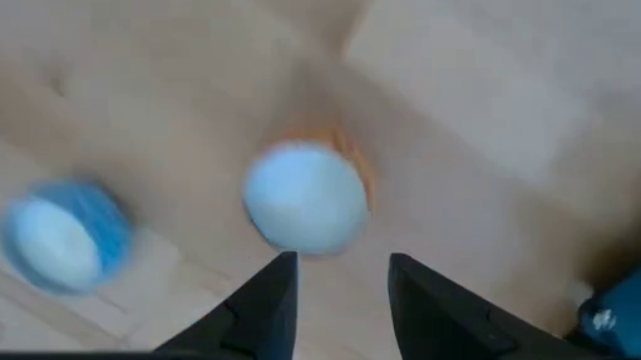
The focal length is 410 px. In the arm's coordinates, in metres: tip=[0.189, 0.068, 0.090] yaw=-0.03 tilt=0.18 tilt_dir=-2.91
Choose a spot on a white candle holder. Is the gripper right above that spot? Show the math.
White candle holder: at (305, 198)
Going straight down, the gripper lands at: (363, 178)
Gap right in the picture ~ -0.025 m
Gap up in the picture ~ -0.012 m
Picture right, in the arm's axes = (cos(yaw), sin(yaw)) = (cos(-0.03), sin(-0.03)) = (1.000, -0.030)
Picture up, in the arm's axes = (-sin(yaw), cos(yaw)) = (0.030, 1.000)
Move = gap right * picture right + gap up * picture up = -0.025 * (1.000, -0.030) + (-0.012) * (0.030, 1.000) = (-0.025, -0.011) m
Target = tip + move = (0.189, 0.068) + (-0.025, -0.011) = (0.164, 0.057) m
Length of the move = sqrt((-0.025)**2 + (-0.011)**2) = 0.027 m
Lined up (within 0.02 m)? 0.027 >= 0.02, so no
